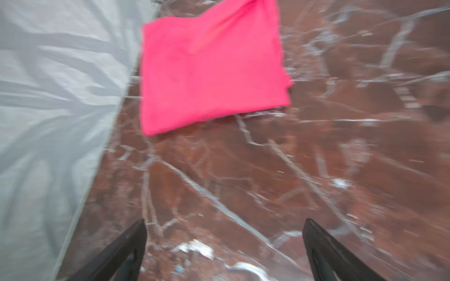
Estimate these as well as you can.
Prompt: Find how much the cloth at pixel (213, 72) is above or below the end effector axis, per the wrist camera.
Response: 6.5 cm up.

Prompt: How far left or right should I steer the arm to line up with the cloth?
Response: 1.4 cm left.

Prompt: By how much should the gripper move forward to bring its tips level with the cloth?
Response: 20.3 cm.

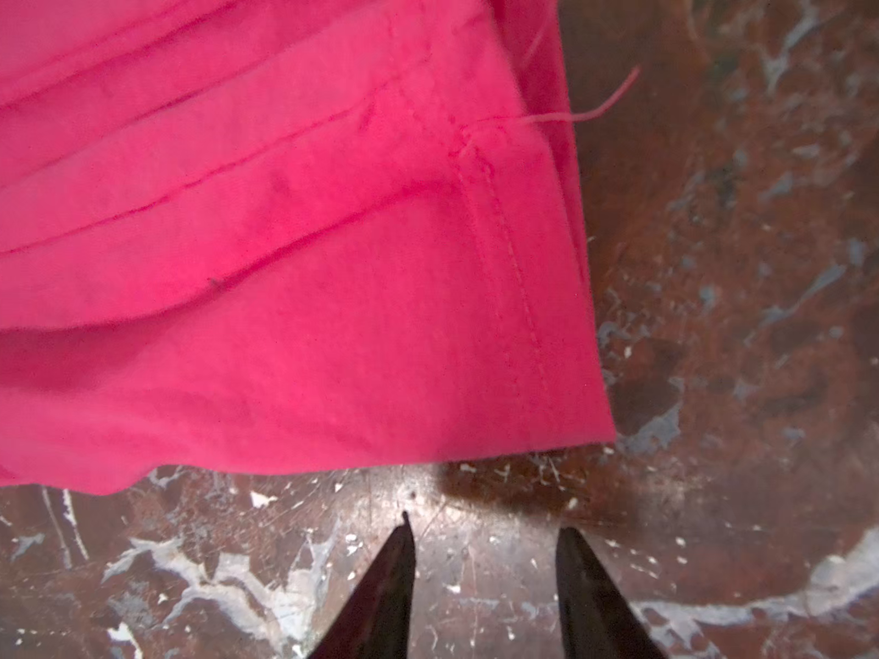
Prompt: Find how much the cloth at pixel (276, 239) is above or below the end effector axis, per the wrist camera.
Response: 6.5 cm up.

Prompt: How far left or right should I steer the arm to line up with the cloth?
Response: 5.0 cm left.

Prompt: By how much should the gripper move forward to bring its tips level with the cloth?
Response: 3.2 cm.

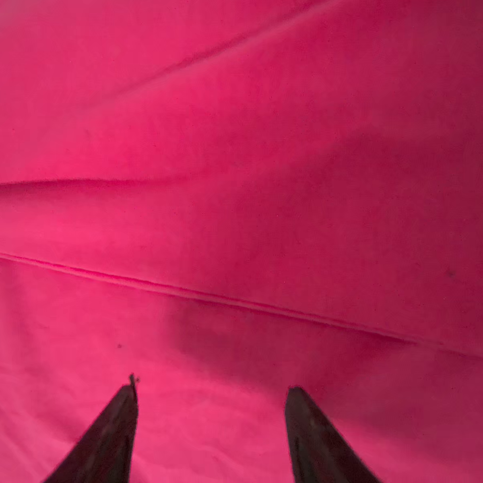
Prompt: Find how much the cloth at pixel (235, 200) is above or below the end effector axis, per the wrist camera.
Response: 5.5 cm up.

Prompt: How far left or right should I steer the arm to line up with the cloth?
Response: 1.2 cm right.

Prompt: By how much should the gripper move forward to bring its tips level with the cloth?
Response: 3.6 cm.

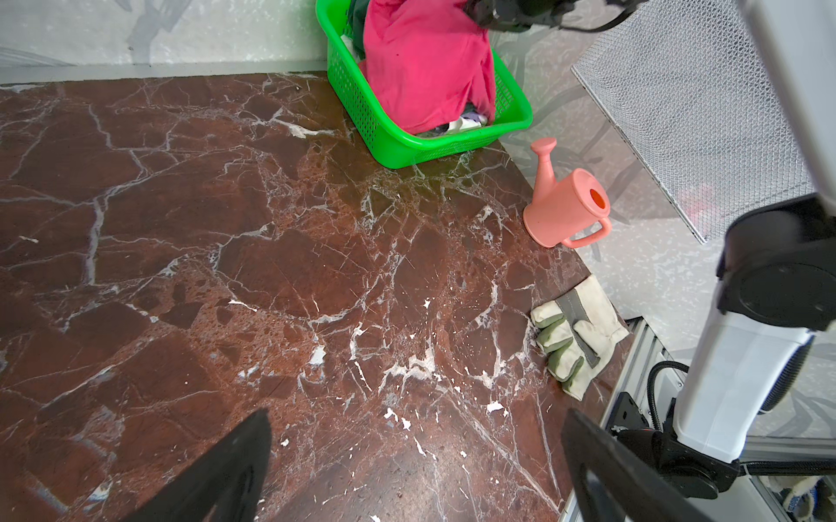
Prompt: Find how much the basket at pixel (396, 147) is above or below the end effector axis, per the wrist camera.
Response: 3.5 cm up.

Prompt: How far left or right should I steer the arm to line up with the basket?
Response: 2.3 cm left.

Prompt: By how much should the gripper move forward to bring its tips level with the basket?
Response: 37.8 cm.

